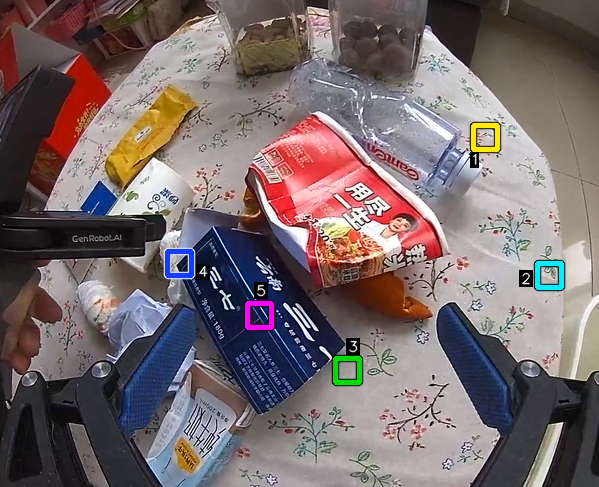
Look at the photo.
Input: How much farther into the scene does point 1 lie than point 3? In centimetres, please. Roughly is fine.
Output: ~4cm
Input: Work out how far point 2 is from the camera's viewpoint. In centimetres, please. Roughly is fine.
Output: ~18cm
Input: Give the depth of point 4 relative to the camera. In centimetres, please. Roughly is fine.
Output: ~18cm
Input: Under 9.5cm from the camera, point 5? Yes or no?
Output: No
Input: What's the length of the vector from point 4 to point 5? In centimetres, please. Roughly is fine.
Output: ~7cm
